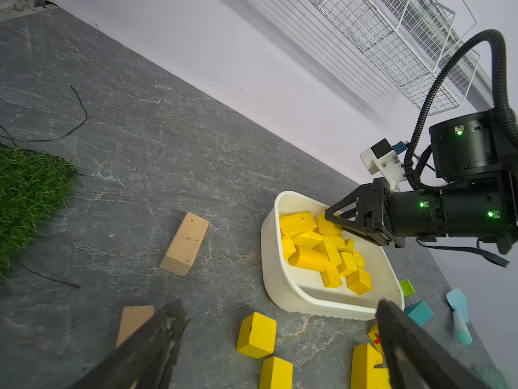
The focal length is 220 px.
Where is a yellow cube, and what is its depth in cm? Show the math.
Location: (256, 335)
Edge pixels: (239, 331), (275, 340)
Apparent span = sqrt((275 - 239)**2 + (340 - 331)**2) = 37 px
Actual span ~ 3.9 cm
Depth = focal length * actual span / apparent span = 220 * 3.9 / 37 = 23.2 cm
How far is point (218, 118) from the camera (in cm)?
48.0
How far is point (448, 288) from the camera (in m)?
0.650
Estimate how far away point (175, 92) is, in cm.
44.8
